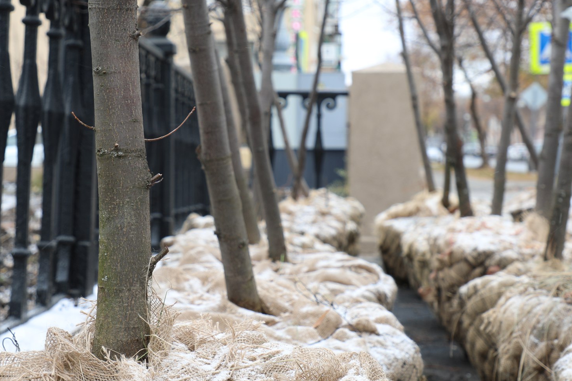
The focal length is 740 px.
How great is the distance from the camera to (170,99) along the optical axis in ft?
16.7

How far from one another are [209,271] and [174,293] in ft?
1.17

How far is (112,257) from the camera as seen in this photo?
144cm

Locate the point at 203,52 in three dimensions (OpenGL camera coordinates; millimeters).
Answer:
(-258, 434, -2279)

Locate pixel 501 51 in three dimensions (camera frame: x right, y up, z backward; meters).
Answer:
(6.76, 4.39, -23.39)

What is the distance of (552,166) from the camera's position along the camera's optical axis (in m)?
5.28

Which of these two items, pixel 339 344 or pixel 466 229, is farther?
pixel 466 229

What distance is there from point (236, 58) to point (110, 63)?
227 centimetres

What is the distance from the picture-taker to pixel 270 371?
1.42 m

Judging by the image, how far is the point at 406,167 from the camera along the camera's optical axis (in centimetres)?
946

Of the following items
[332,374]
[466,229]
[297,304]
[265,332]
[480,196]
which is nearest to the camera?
[332,374]

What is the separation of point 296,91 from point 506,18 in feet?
9.50

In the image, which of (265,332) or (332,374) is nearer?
(332,374)

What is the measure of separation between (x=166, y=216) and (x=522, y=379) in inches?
108

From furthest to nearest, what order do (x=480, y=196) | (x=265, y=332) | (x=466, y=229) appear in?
(x=480, y=196) → (x=466, y=229) → (x=265, y=332)

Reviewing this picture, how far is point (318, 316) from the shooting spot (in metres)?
2.08

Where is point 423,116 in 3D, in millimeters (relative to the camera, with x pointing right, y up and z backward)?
(5693, 3075, -30832)

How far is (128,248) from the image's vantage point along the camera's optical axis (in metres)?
1.44

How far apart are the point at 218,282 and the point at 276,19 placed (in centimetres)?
484

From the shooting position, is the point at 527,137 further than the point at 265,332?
Yes

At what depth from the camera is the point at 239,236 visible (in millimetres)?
2230

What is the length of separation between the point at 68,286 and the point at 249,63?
50.7 inches

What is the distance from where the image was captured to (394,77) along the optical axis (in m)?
9.40
